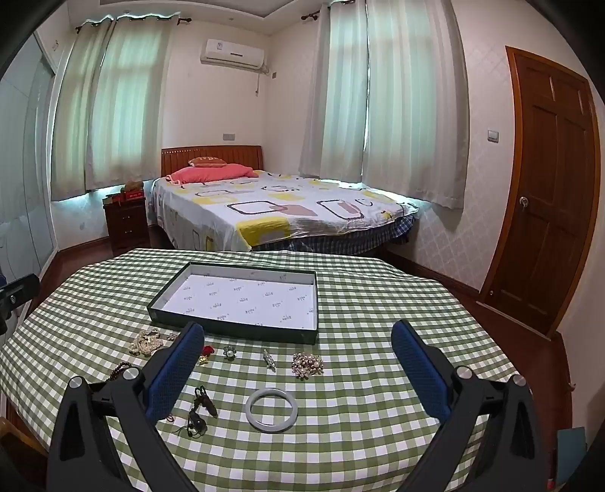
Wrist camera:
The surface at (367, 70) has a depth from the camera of 1.47 m.
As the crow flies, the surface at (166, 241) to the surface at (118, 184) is 0.88 m.
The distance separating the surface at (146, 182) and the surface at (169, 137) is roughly 0.60 m.
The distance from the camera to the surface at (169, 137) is 2.11 m.
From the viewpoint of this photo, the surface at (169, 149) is 2.14 m away.
